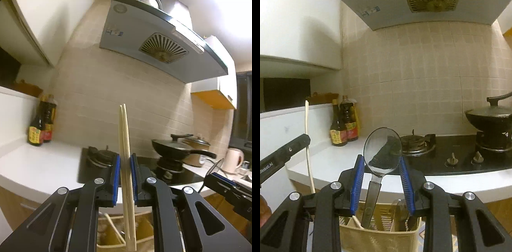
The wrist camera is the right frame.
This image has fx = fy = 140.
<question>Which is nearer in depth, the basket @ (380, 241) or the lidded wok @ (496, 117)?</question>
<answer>I'd say the basket.</answer>
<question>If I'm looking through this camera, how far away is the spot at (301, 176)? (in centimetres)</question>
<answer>It's roughly 44.1 cm from the lens.</answer>
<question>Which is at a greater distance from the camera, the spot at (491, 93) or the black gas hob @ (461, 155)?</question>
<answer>The spot at (491, 93) is deeper.</answer>
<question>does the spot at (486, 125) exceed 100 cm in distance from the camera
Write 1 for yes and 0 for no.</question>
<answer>0</answer>
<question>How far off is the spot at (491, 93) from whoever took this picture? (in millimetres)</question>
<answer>I'd estimate 684 mm.</answer>
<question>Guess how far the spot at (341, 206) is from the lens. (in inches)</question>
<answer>Approximately 2.4 in.</answer>
